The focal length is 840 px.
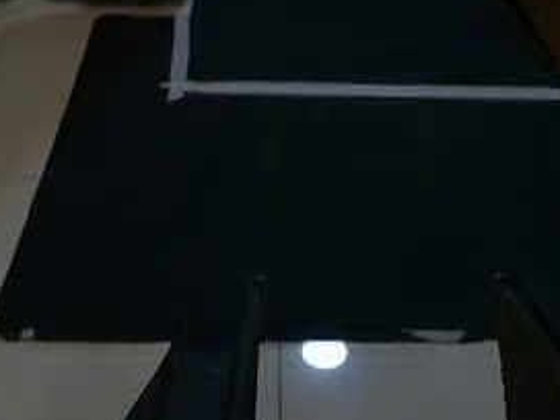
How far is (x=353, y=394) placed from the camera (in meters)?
1.025

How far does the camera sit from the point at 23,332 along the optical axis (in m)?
1.087

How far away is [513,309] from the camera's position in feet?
0.348

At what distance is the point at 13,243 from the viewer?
1211 mm

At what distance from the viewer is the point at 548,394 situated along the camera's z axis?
87 mm

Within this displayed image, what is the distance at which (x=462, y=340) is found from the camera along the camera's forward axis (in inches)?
43.09
